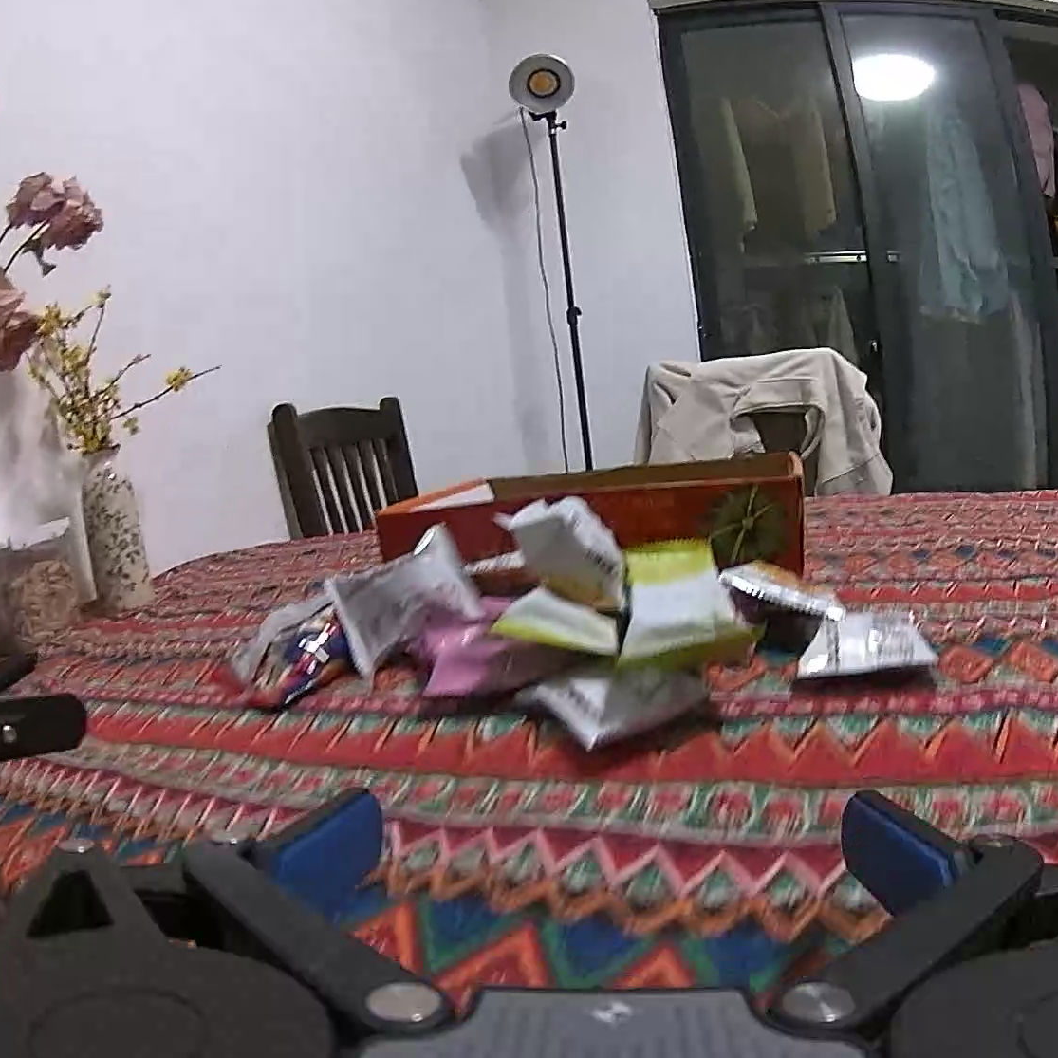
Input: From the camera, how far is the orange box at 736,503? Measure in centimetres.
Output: I'd say 46.6 cm.
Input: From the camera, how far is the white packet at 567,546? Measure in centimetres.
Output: I'd say 32.1 cm.
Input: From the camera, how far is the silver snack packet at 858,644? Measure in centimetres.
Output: I'd say 30.0 cm.
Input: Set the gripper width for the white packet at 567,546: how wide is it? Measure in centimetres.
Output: About 4.0 cm, judging by the image.
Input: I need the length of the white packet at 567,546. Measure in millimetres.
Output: My estimate is 63 mm.
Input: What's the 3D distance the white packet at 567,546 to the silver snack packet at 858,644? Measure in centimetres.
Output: Approximately 13.8 cm.
